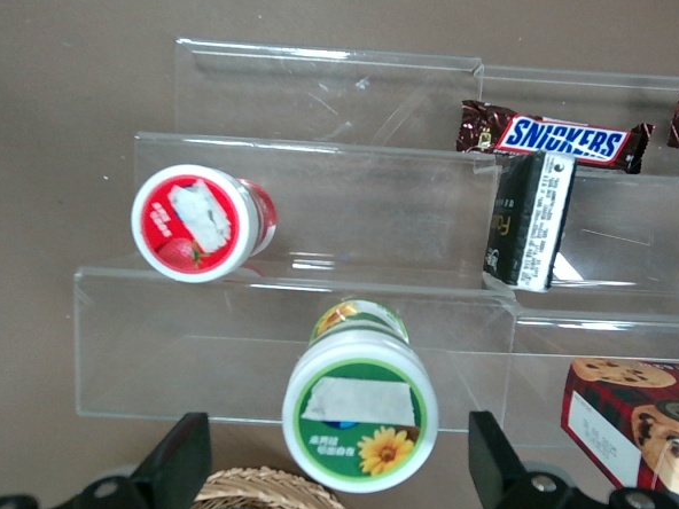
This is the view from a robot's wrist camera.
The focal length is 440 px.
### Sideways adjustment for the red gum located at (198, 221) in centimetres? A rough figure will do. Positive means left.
+7

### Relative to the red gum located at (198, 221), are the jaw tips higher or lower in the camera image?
lower

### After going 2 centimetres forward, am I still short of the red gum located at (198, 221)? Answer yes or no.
yes

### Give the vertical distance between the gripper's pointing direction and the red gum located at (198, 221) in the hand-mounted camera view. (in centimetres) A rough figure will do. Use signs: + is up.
+7

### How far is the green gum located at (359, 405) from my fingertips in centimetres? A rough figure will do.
1

